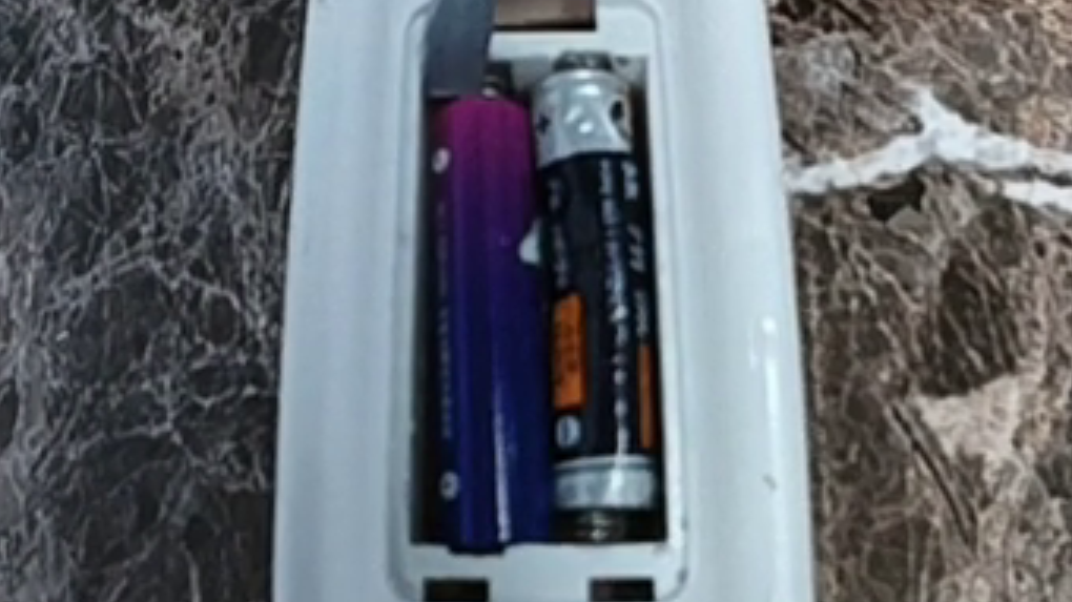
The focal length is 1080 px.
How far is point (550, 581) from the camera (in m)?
0.084
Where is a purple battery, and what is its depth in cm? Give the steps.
Location: (496, 477)
Edges: (487, 98), (495, 549)
Apparent span = sqrt((495 - 487)^2 + (549 - 98)^2) = 451 px
Physical span: about 4.0 cm
Distance from the camera = focal length * physical span / apparent span = 1080 * 4.0 / 451 = 9.6 cm
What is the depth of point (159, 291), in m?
0.181
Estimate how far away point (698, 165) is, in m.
0.095
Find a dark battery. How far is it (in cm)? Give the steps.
Location: (588, 115)
Edges: (586, 57), (614, 541)
Apparent span = sqrt((614 - 586)^2 + (541 - 57)^2) = 485 px
Physical span: about 4.4 cm
Distance from the camera = focal length * physical span / apparent span = 1080 * 4.4 / 485 = 9.8 cm
